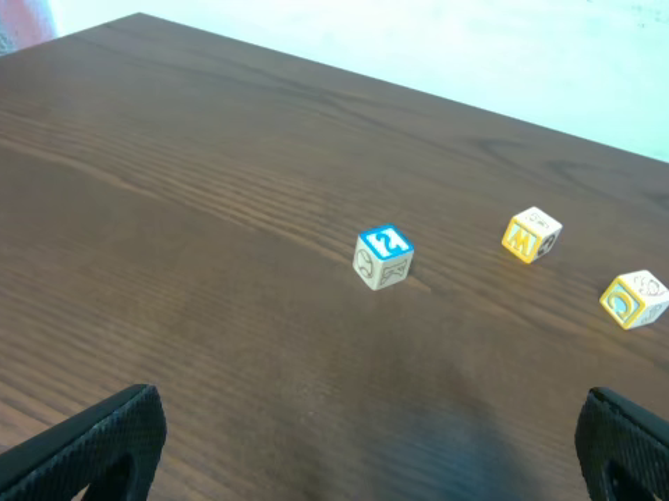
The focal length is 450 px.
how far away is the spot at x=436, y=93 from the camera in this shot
608 millimeters
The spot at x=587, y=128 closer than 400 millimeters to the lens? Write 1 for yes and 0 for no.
0
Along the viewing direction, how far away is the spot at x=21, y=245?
312 millimeters
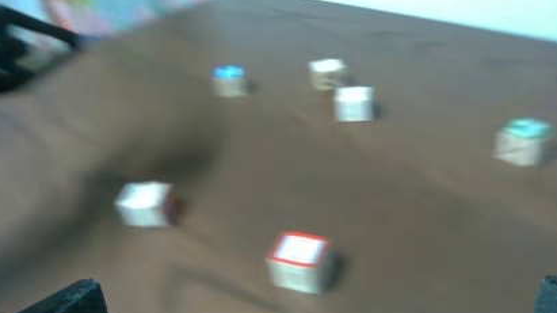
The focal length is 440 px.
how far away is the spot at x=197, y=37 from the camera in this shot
826 millimeters
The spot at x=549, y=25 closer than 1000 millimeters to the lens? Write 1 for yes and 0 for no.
1
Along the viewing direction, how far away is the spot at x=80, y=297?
91 millimeters
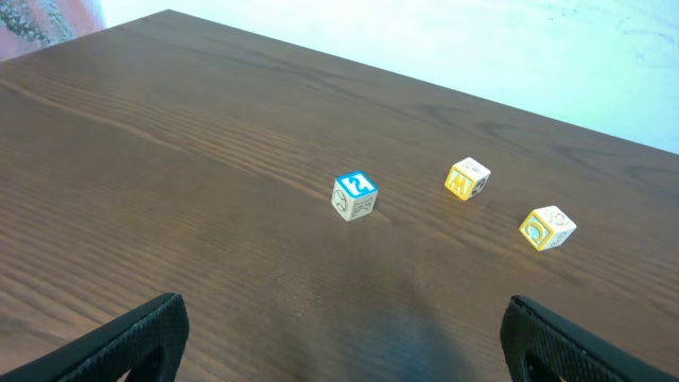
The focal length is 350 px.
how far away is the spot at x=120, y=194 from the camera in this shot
297 millimeters
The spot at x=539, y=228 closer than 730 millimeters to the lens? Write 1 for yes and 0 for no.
1
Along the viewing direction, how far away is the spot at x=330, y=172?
365 millimeters
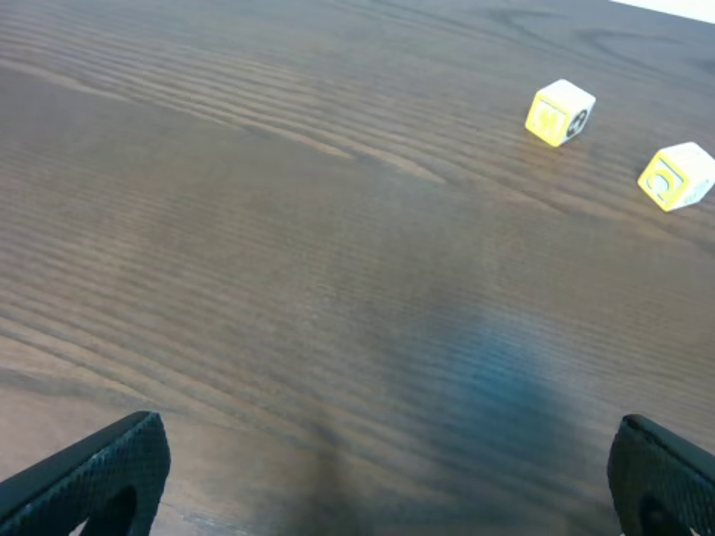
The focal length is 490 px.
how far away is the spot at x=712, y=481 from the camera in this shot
64 millimeters
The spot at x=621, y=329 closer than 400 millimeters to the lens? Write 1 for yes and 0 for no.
1
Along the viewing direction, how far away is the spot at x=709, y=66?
421 millimeters
